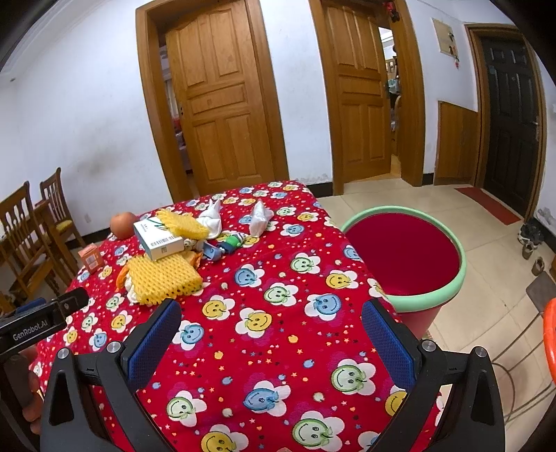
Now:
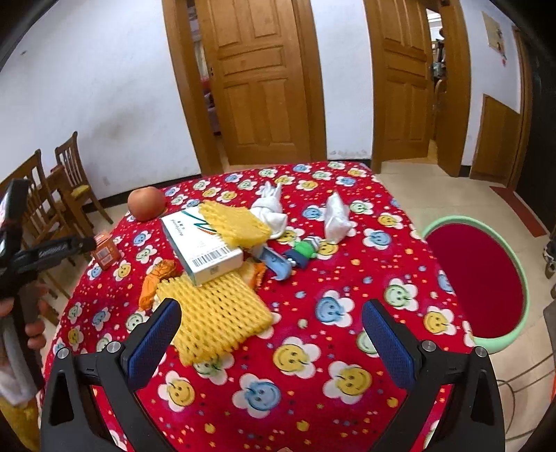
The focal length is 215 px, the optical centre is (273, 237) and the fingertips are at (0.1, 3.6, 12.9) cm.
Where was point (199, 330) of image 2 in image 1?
[150, 282]
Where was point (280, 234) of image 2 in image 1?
[217, 235]
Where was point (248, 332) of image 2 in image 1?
[182, 285]
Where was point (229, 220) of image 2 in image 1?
[175, 219]
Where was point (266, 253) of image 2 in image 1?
[206, 247]
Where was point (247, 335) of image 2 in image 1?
[182, 289]
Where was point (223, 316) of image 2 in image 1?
[167, 276]
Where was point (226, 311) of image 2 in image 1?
[169, 273]
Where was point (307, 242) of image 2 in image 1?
[234, 236]
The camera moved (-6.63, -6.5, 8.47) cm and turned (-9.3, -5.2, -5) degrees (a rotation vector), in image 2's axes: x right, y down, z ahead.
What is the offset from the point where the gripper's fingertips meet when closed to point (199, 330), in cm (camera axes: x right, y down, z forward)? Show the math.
Same point in image 1: (150, 282)
Lens distortion: large, but it has little effect on this depth
Corrected for the turn = (150, 282) rotated by (9.3, 5.2, 5) degrees = (175, 236)
Disparity in y = 236 − 330 = -94 px
Pixels from centre = 236 − 237 = -1 px
Depth = (focal length × move down − pixels from centre × move ahead) ÷ disparity = (215 × (-6.5) − (-1) × 8.47) ÷ (-94) = (-1397.5 − (-8.47)) ÷ (-94) = -1389.03 ÷ (-94) = 14.8 cm
Right of the camera ≈ -5.7 cm
Down from the camera ≈ 7.1 cm
Offset = (right, down, depth) − fingertips = (-5.7, 7.1, 14.8) − (0.1, 3.6, 12.9) = (-5.8, 3.5, 1.9) cm
Between the fingers? no
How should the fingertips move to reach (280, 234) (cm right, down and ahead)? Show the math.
Same point in image 1: (217, 235)
Lens distortion: small
Corrected for the turn = (217, 235) rotated by (9.3, 5.2, 5) degrees = (239, 196)
Disparity in x = 239 − 280 = -41 px
Pixels from centre = 239 − 273 = -34 px
Depth = (focal length × move right − pixels from centre × move ahead) ÷ disparity = (215 × (-6.63) − (-34) × 8.47) ÷ (-41) = (-1425.45 − (-287.98)) ÷ (-41) = -1137.47 ÷ (-41) = 27.7 cm
Right of the camera = (x − centre x) × depth ÷ focal length = (280 − 273) × 27.7 ÷ 215 = 0.9 cm
Down from the camera = (y − centre y) × depth ÷ focal length = (234 − 237) × 27.7 ÷ 215 = -0.4 cm
Offset = (right, down, depth) − fingertips = (0.9, -0.4, 27.7) − (0.1, 3.6, 12.9) = (0.8, -4.0, 14.8) cm
Between the fingers? no
